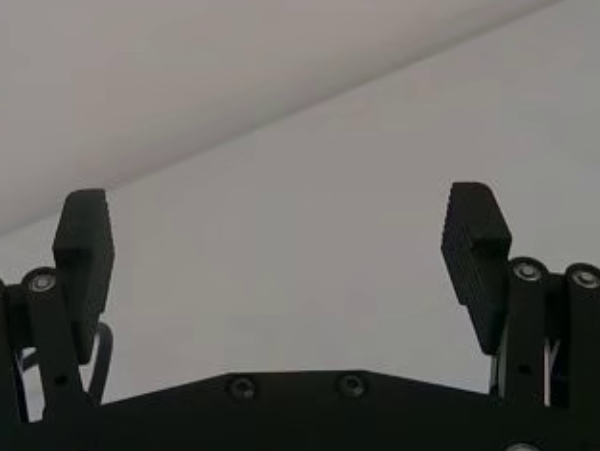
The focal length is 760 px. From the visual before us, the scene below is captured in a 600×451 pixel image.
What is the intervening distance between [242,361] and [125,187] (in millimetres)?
162

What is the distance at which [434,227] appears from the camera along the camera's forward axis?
412 mm

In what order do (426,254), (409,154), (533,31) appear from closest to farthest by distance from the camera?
(426,254) → (409,154) → (533,31)

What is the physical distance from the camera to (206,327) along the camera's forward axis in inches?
15.61

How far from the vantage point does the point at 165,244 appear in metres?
0.448

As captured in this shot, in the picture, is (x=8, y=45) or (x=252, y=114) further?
(x=252, y=114)

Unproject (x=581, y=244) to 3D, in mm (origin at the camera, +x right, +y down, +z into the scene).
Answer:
(134, 9, 371)

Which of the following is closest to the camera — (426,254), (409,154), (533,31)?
(426,254)

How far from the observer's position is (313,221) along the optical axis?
43.9 cm

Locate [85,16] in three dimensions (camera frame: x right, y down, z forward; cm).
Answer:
(-12.2, -11.9, 41.4)

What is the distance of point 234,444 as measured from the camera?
0.107 meters

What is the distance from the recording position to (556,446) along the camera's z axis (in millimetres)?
108

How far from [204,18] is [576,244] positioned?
246 millimetres

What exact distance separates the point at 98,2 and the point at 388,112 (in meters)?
0.201

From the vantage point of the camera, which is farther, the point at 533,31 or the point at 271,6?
the point at 533,31

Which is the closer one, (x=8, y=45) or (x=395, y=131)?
(x=8, y=45)

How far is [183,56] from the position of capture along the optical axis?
45.3 cm

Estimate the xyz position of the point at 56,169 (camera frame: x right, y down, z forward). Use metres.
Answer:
(-0.147, -0.034, 0.445)

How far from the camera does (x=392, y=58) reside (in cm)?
53.1

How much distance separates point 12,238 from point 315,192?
18.7 cm

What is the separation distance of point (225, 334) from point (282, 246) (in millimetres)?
66

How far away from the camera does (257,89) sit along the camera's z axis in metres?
0.489

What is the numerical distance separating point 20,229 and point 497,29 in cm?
36.5
